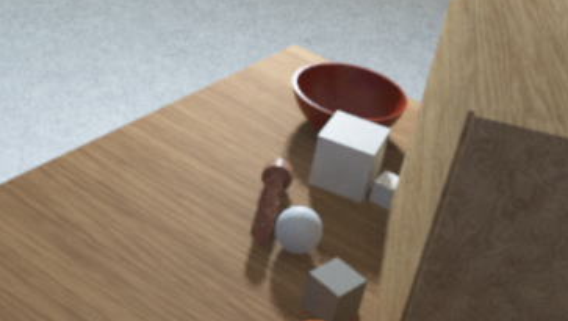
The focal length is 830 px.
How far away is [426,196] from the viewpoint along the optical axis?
553mm

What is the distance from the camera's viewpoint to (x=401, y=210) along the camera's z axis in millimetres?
701

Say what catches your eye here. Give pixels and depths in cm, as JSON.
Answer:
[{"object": "bolt", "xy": [271, 198], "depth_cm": 78.5}, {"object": "cube", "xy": [348, 155], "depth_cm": 82.4}, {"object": "bowl", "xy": [348, 94], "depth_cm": 99.9}]

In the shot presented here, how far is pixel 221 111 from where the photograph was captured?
0.949m

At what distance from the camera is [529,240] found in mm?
485

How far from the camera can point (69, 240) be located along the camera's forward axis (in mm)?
727

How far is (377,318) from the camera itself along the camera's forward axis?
27.10 inches

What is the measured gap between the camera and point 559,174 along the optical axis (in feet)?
1.503
